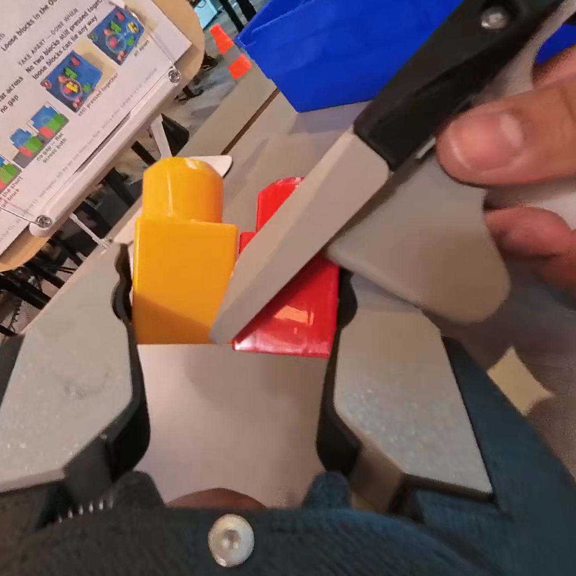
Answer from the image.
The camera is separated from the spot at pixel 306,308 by 114 mm.
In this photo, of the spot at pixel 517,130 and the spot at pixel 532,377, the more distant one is the spot at pixel 532,377.
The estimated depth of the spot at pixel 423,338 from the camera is 94 mm.
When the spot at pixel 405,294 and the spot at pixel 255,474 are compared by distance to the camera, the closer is the spot at pixel 405,294.
